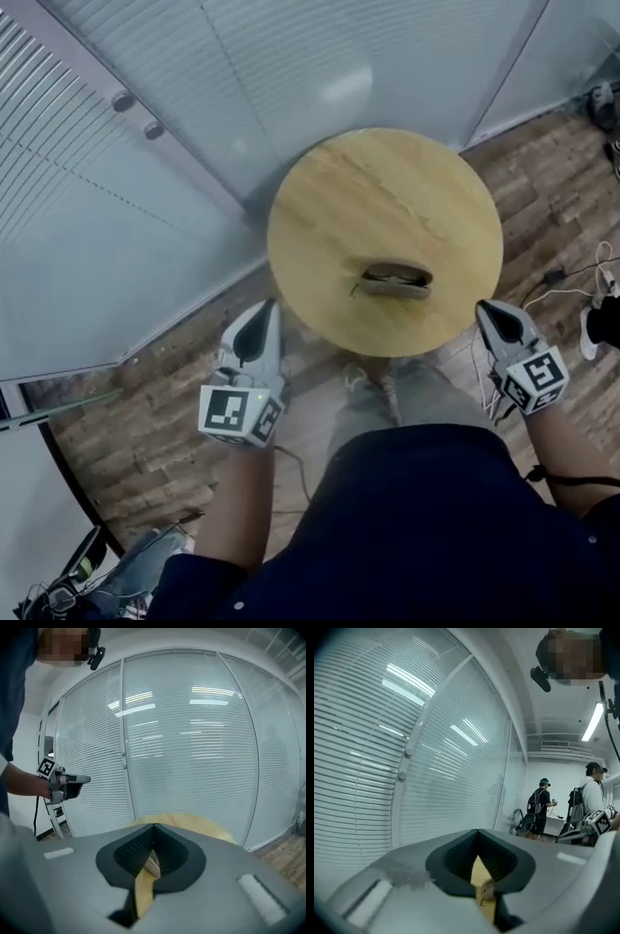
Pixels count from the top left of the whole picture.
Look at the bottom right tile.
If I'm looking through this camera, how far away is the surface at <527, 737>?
Relative to the camera, the surface at <527, 737> sits at a depth of 93 inches.

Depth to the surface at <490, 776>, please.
In camera coordinates, the surface at <490, 776> has a depth of 34 inches.

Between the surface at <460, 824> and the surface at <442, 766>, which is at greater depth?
Of the surface at <460, 824> and the surface at <442, 766>, the camera is farther from the surface at <460, 824>.

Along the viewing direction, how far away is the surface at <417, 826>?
Relative to the camera, the surface at <417, 826> sits at a depth of 16 inches.

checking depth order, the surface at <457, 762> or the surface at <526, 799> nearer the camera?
Comparing how far the surface at <457, 762> and the surface at <526, 799> are from the camera, the nearer is the surface at <457, 762>.

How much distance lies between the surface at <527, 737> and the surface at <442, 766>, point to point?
Going straight from the surface at <527, 737> to the surface at <442, 766> covers 120 inches.

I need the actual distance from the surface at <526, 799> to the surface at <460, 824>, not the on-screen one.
Taking depth into account, the surface at <526, 799> and the surface at <460, 824> are 106 inches apart.

